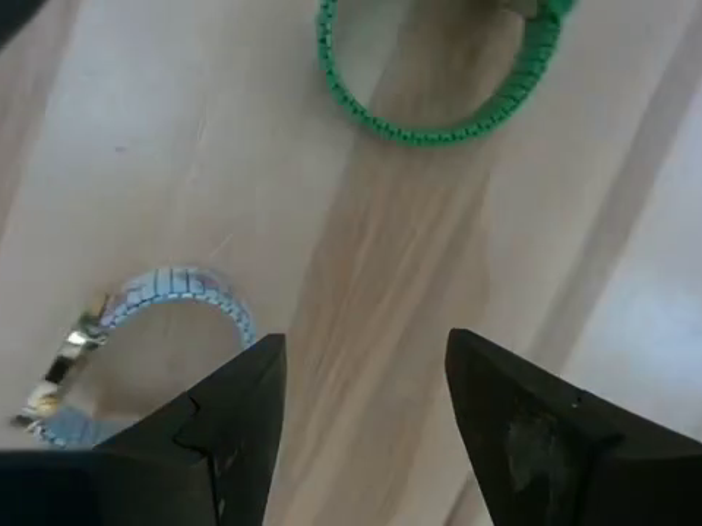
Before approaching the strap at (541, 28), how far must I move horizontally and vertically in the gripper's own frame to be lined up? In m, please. right 0.055 m, then up 0.075 m
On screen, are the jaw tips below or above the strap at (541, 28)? below
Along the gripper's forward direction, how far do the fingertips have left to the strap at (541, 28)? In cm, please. 6.5 cm
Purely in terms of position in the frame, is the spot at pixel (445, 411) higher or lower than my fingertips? lower
